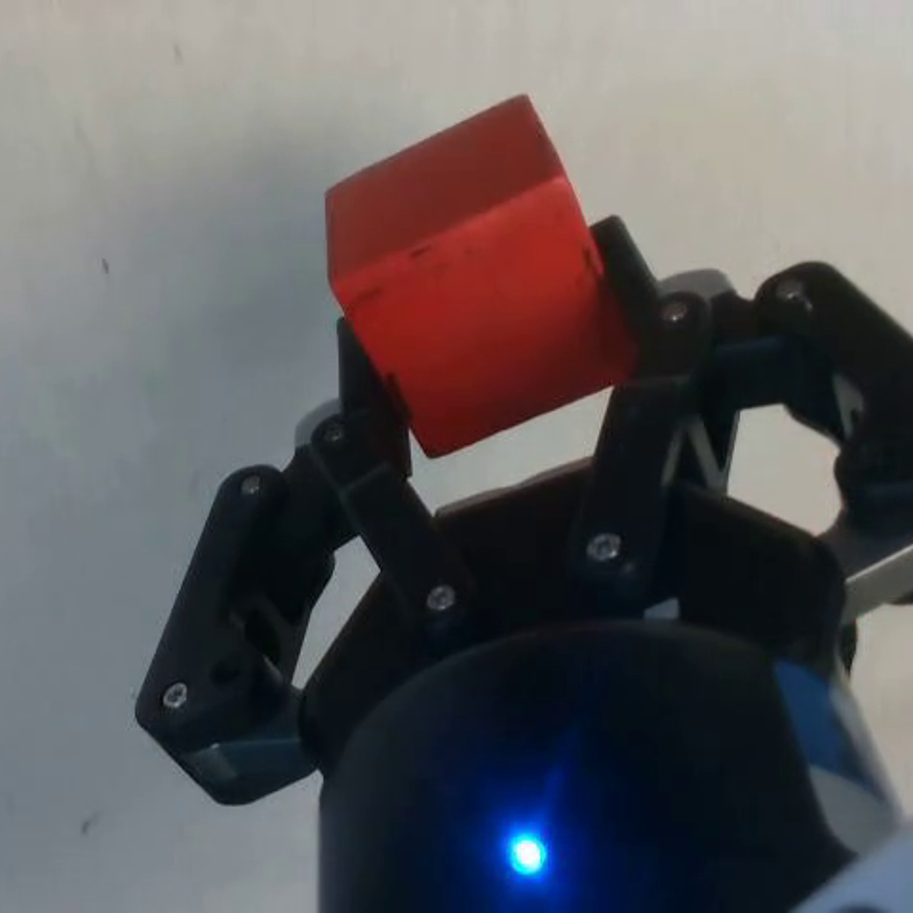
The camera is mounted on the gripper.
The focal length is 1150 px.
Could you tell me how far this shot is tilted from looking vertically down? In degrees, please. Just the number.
32
